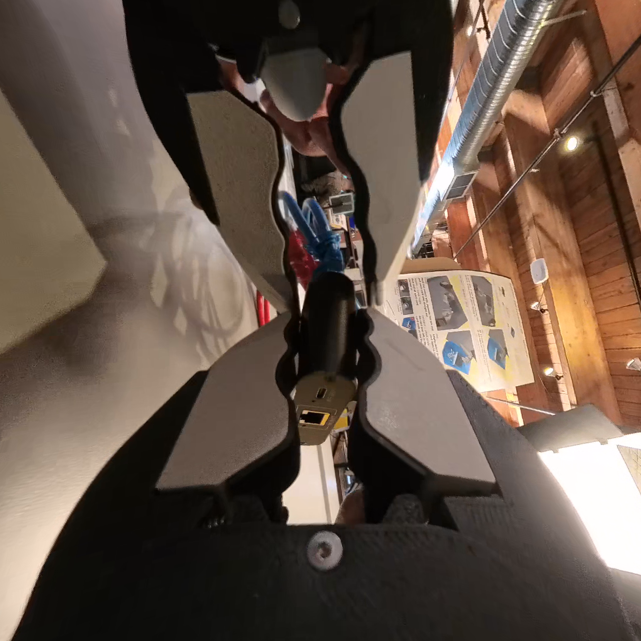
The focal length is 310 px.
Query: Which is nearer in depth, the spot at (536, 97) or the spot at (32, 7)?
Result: the spot at (32, 7)
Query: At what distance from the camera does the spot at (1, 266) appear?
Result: 3.7 in
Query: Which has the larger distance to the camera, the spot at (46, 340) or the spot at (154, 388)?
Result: the spot at (154, 388)
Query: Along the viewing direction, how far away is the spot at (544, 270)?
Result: 125.9 in
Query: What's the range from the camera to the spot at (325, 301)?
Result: 4.9 in
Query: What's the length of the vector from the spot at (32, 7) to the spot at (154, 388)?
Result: 5.9 in
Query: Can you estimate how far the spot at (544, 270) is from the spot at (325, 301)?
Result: 153.5 in
